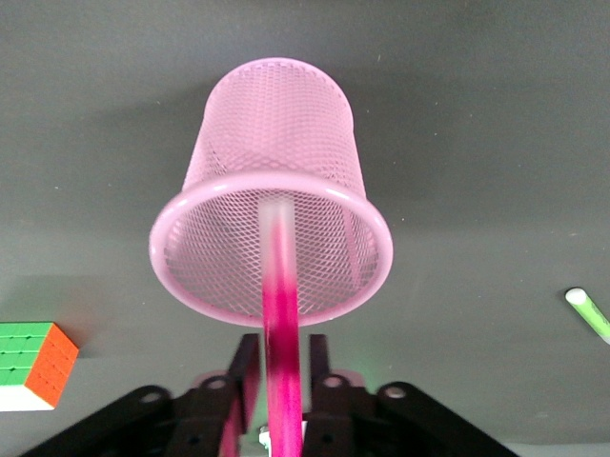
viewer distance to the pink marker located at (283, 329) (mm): 141
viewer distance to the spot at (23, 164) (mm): 217
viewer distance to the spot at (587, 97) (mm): 198
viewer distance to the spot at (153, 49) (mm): 173
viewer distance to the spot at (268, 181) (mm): 111
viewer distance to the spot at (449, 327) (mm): 378
